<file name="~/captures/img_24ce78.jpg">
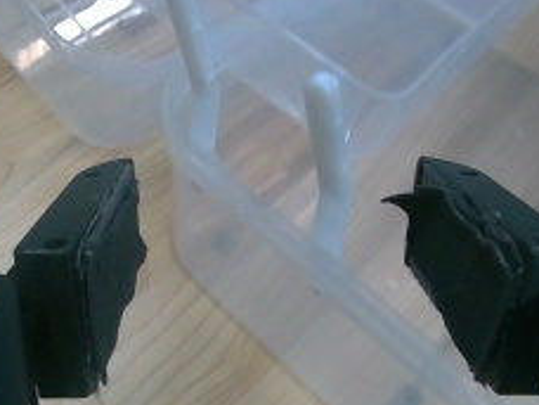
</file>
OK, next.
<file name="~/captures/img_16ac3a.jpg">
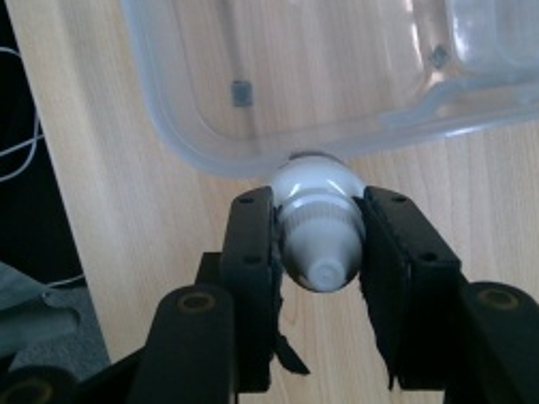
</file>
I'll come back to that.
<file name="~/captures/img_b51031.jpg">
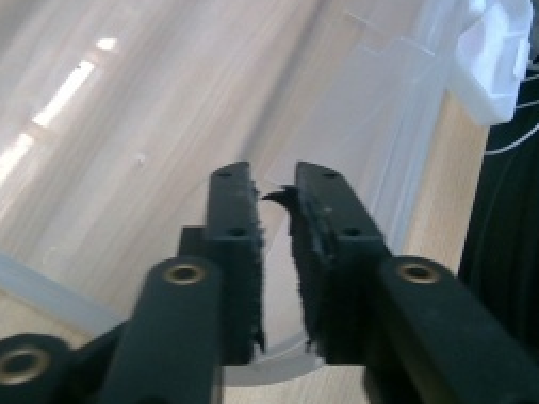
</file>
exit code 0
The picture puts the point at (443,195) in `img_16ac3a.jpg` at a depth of 28.9 centimeters.
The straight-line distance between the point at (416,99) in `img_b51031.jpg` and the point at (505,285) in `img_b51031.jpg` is 17.7 centimeters.
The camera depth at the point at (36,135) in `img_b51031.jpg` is 18.9 centimeters.
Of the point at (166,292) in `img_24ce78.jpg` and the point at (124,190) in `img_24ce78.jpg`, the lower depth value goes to the point at (124,190) in `img_24ce78.jpg`.
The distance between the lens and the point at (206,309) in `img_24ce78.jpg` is 25.5 centimeters.
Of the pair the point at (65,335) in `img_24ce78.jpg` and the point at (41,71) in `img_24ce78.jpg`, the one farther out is the point at (41,71) in `img_24ce78.jpg`.
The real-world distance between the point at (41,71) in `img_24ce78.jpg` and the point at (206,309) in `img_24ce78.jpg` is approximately 17.5 centimeters.
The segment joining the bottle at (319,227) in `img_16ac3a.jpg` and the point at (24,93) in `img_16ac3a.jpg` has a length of 29.5 centimeters.
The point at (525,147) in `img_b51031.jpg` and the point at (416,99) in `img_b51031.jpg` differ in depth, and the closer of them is the point at (416,99) in `img_b51031.jpg`.
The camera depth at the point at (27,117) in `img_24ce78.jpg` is 30.0 centimeters.
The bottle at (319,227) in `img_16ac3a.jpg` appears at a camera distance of 9.4 centimeters.
